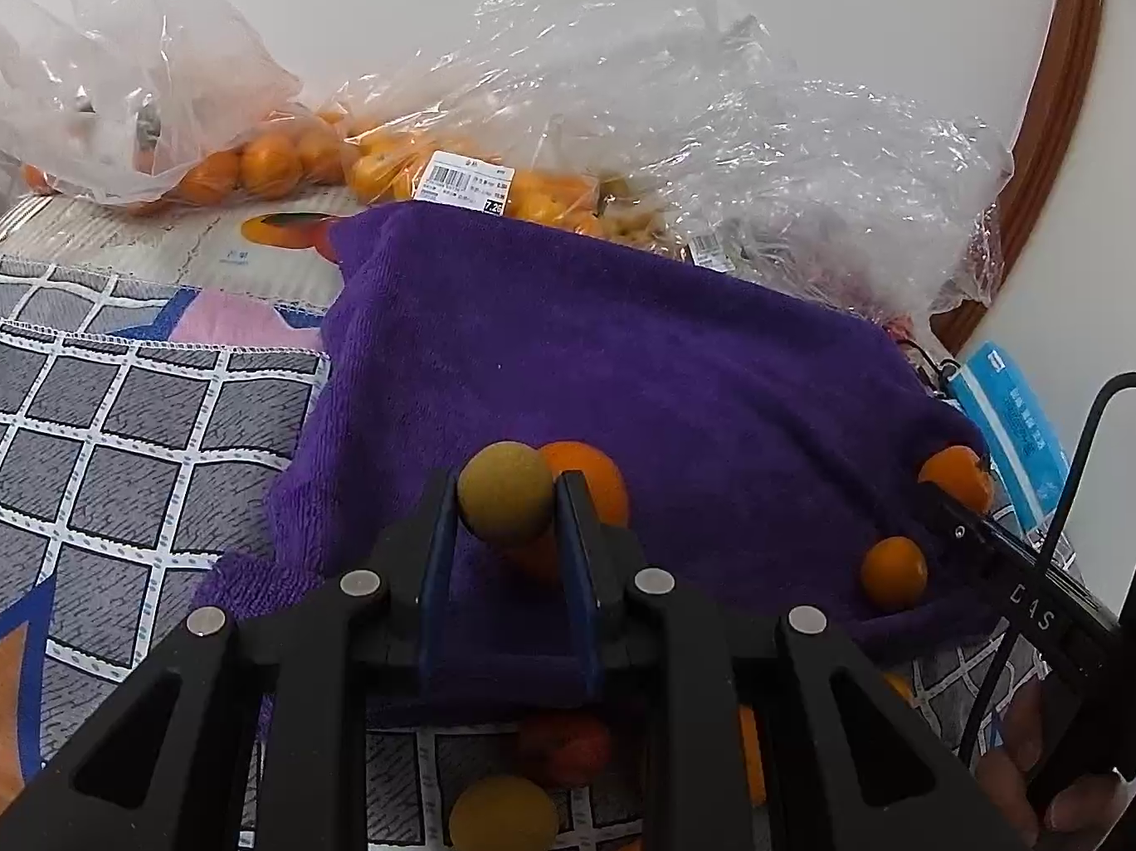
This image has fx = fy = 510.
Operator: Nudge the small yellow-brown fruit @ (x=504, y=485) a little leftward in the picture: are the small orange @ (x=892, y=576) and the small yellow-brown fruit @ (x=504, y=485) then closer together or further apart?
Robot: further apart
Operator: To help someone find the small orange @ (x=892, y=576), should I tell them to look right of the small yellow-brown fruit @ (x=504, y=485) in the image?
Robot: yes
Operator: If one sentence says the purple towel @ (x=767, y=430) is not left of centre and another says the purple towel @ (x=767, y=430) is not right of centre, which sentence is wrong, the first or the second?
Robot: the second
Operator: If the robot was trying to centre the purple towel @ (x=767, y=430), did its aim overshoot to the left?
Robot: yes
